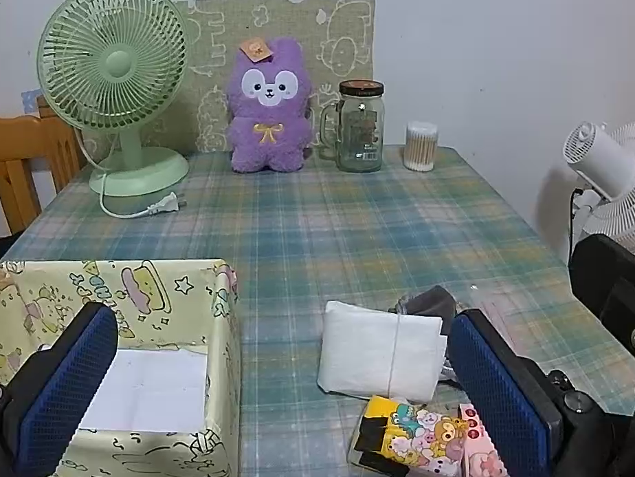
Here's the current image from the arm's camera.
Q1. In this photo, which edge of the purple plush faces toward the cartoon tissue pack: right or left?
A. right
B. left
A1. A. right

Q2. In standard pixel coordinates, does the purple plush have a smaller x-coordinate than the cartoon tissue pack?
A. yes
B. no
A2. A. yes

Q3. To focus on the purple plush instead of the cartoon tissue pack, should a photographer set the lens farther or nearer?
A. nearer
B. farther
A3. B. farther

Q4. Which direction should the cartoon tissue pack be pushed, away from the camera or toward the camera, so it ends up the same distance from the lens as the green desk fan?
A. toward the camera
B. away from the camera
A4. B. away from the camera

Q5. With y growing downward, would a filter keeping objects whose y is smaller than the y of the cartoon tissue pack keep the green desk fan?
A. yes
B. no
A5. A. yes

